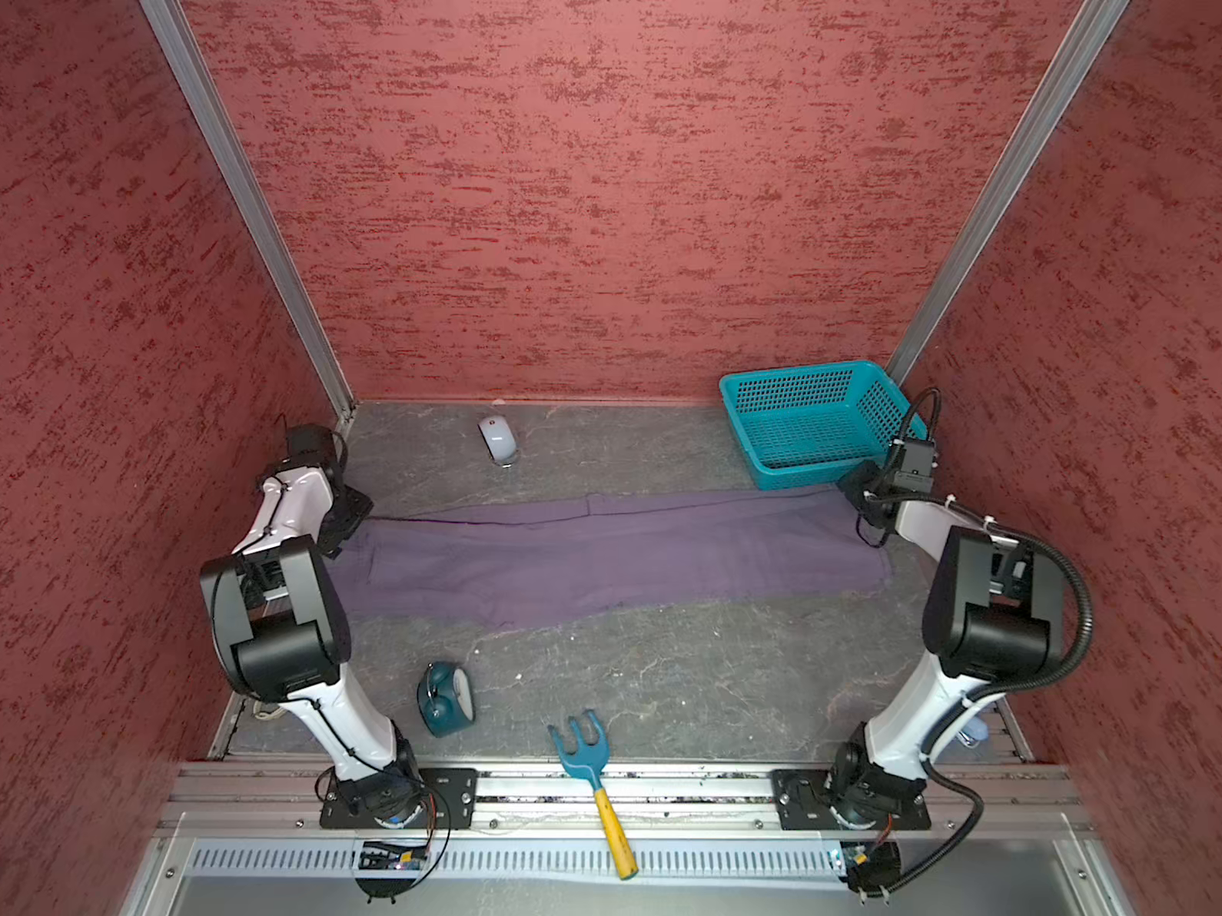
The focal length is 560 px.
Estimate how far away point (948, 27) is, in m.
0.74
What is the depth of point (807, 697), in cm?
85.0
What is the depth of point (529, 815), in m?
0.74
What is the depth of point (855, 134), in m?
0.84
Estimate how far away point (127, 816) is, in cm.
68.8
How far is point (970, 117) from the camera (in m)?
0.83
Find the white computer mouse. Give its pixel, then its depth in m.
(495, 429), 1.076 m
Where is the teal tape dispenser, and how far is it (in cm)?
(446, 703), 76.4 cm
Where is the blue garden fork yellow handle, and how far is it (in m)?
(589, 761), 0.766 m
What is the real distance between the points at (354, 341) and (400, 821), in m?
0.86
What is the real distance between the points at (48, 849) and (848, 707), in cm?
99.6
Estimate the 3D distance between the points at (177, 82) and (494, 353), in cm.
62.4
